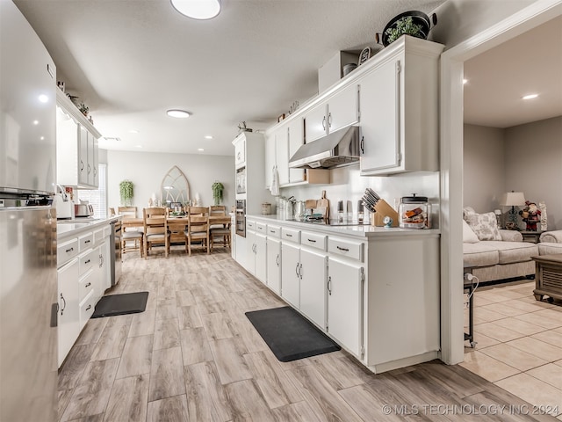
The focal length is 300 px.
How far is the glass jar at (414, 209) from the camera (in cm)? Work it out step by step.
Edges: (413, 194), (413, 228)
Physical size ≈ 24.8 cm
Size in the image = 228 - 194 = 34 px
Distance = focal length × physical size / size in the image = 300 × 24.8 / 34 = 218.8 cm
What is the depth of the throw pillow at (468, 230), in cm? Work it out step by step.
Edges: (464, 220), (464, 242)
Physical size ≈ 31.9 cm
Size in the image = 242 - 220 = 22 px
Distance = focal length × physical size / size in the image = 300 × 31.9 / 22 = 435.0 cm
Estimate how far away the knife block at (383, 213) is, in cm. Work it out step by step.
Edges: (382, 198), (382, 226)
Physical size ≈ 22.1 cm
Size in the image = 226 - 198 = 28 px
Distance = focal length × physical size / size in the image = 300 × 22.1 / 28 = 236.8 cm
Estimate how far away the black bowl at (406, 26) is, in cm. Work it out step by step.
Edges: (382, 31), (437, 21)
Physical size ≈ 38.3 cm
Size in the image = √((437 - 382)² + (31 - 21)²) = 56 px
Distance = focal length × physical size / size in the image = 300 × 38.3 / 56 = 205.2 cm
